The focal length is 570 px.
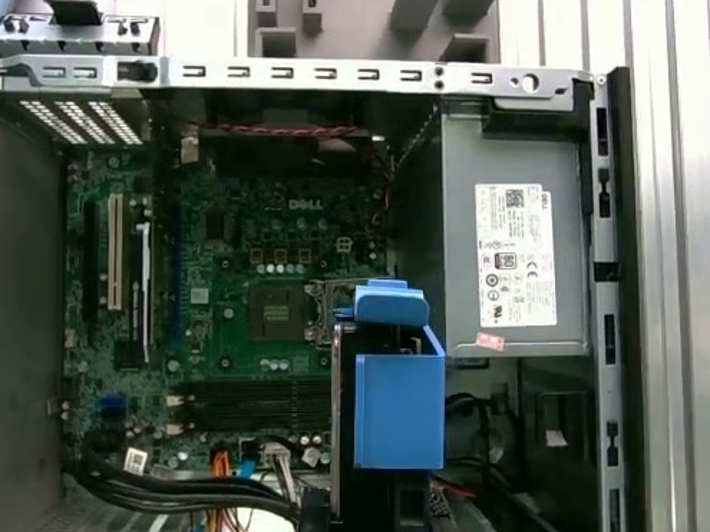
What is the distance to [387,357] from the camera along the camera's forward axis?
4.87 inches

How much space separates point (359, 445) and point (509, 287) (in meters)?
0.20

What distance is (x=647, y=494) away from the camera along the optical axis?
29.4 cm

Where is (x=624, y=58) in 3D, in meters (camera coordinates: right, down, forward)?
(0.233, -0.180, 0.498)

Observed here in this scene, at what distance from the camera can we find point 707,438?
479 millimetres

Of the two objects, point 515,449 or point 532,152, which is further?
point 515,449

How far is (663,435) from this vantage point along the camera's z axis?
476mm

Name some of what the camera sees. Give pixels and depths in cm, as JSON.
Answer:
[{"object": "grey power supply", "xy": [515, 258], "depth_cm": 31.0}]

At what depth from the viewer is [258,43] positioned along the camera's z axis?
42.6 centimetres

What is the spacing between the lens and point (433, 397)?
123mm

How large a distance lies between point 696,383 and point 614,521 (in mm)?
246

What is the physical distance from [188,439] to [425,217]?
0.783 ft

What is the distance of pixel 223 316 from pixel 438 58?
273mm

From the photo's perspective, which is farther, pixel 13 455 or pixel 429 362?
pixel 13 455

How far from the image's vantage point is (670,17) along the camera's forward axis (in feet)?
1.66

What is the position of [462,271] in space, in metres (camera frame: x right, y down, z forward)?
(0.058, 0.003, 0.306)

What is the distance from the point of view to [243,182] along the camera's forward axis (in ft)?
1.44

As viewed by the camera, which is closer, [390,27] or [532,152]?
[532,152]
